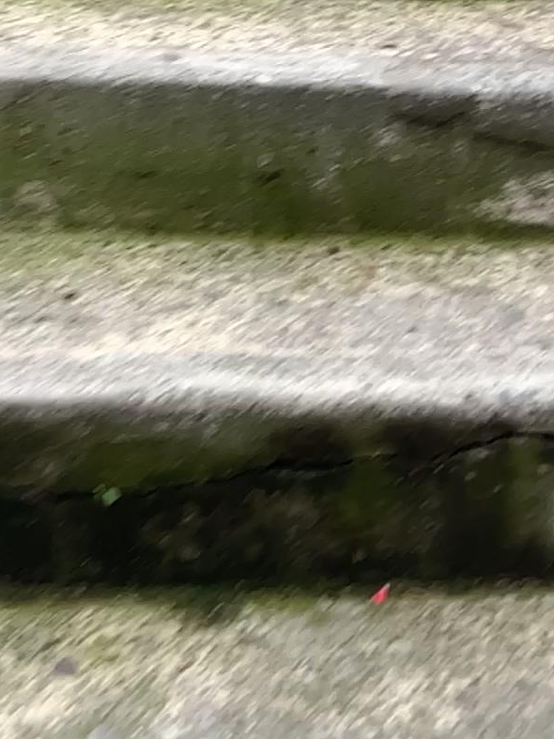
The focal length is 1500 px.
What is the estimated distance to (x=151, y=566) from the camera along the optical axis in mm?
1193

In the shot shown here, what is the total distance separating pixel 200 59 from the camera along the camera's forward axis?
1.36 meters

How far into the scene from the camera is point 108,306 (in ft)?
4.07

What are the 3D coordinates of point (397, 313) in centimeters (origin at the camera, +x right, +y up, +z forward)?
(10, 5, 126)

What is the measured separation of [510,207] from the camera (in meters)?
1.39

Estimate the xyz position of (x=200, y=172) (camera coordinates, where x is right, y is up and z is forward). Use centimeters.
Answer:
(-7, 18, 137)

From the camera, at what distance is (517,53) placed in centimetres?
145

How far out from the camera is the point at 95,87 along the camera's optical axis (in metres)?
1.33

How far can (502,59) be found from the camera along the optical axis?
1.43 metres

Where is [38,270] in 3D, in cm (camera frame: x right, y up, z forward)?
(-21, 9, 129)

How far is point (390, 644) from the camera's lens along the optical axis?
115cm

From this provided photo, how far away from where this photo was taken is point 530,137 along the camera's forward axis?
4.56 ft
